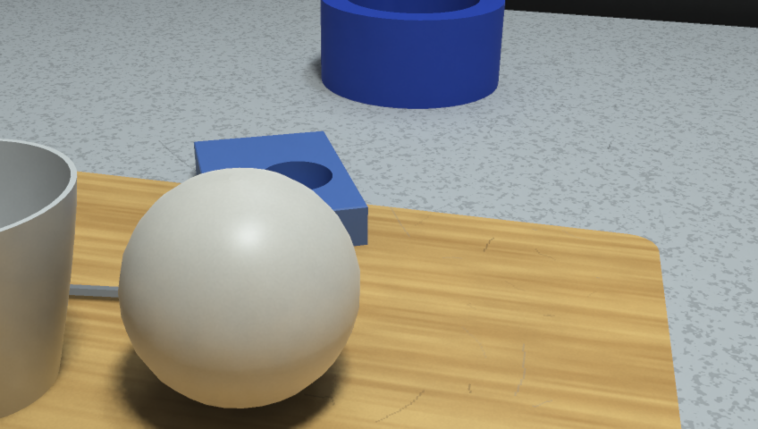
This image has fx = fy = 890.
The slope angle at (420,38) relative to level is 90 deg.
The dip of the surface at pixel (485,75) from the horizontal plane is 90 deg.
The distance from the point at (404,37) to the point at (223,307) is 10.7 inches.
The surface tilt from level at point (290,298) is 64 deg.
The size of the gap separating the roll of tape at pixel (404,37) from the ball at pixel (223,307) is 8.3 inches.
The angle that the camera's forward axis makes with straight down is 63 deg.
